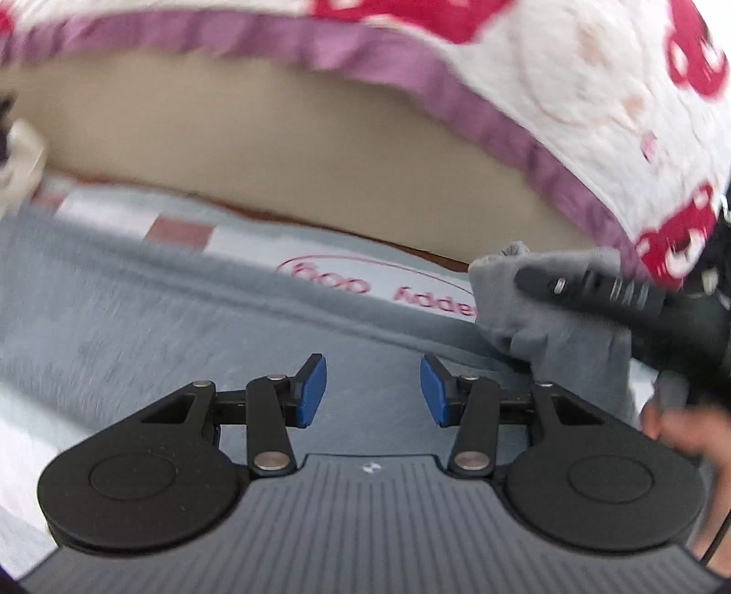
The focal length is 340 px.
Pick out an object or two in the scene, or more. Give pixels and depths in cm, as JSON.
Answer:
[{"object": "striped rug", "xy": [255, 246], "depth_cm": 30.4}, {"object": "grey sweater", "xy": [150, 328], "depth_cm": 20.0}]

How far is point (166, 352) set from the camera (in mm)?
193

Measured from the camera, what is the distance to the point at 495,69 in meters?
0.238

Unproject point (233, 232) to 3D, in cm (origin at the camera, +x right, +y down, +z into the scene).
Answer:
(-12.8, -5.5, 30.6)

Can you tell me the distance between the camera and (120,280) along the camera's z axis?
0.703 feet

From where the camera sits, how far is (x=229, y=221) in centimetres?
31.3

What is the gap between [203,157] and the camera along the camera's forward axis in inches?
11.23

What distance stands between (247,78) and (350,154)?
0.121m

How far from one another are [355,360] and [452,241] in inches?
7.93

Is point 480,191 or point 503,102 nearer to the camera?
point 503,102

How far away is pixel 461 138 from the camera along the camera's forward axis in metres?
0.295

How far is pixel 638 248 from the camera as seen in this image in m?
0.398

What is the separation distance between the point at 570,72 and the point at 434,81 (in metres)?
0.149

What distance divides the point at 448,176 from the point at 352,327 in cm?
17.9

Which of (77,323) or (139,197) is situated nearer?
(77,323)

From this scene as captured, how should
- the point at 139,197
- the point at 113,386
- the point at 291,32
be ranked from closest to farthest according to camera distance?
1. the point at 113,386
2. the point at 291,32
3. the point at 139,197

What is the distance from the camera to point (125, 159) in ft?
0.883

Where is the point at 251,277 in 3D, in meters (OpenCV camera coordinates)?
(-0.092, -0.010, 0.261)
